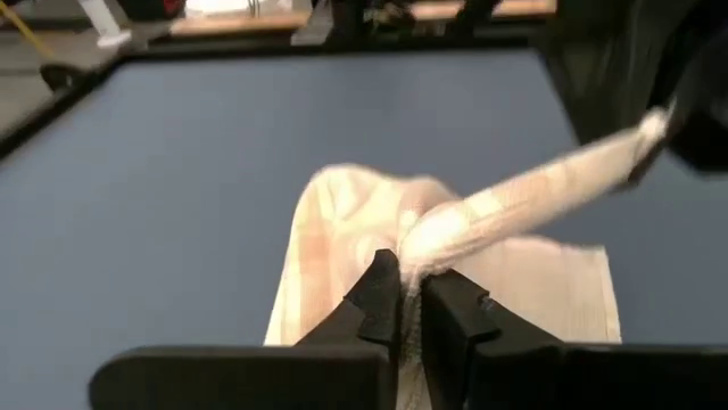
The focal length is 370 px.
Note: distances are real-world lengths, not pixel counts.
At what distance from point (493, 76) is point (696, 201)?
0.239 meters

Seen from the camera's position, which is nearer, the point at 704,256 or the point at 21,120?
the point at 704,256

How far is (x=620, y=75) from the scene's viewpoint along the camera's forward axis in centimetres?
13.5

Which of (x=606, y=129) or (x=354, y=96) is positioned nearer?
(x=606, y=129)

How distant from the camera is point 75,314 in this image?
259mm

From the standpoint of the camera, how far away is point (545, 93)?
393 mm

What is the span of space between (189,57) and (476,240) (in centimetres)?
58.7

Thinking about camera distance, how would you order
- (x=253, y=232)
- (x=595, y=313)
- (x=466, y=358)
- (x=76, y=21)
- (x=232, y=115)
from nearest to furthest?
(x=466, y=358) → (x=595, y=313) → (x=253, y=232) → (x=232, y=115) → (x=76, y=21)

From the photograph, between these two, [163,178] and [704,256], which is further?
[163,178]

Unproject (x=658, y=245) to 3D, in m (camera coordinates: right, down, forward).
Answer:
(0.198, 0.025, 0.248)

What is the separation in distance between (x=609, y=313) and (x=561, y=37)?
15.3 cm

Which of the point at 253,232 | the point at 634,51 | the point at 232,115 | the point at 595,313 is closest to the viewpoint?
the point at 634,51

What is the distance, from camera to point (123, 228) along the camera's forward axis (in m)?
0.316

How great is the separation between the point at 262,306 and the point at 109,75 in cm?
50.9

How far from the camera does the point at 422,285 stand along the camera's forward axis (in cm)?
8.6

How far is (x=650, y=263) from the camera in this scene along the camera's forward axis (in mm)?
239

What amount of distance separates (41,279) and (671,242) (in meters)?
0.465

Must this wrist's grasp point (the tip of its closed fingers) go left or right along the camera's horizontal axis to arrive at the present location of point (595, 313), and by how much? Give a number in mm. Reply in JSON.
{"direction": "right", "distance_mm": 120}

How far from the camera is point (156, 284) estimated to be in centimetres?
27.0

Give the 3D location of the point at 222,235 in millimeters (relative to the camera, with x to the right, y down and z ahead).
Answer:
(-117, 21, 298)

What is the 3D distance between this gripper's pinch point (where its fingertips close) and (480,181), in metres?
0.221

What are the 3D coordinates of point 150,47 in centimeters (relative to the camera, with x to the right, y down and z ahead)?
(-33.9, -25.3, 57.1)

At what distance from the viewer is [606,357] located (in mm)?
35

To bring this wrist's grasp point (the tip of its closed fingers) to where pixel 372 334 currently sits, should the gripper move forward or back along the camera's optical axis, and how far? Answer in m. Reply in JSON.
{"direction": "back", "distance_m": 0.049}

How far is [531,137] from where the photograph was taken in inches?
13.51

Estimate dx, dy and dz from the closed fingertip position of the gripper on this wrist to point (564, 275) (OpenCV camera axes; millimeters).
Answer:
(113, 22, 118)

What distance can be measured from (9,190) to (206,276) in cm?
27.5
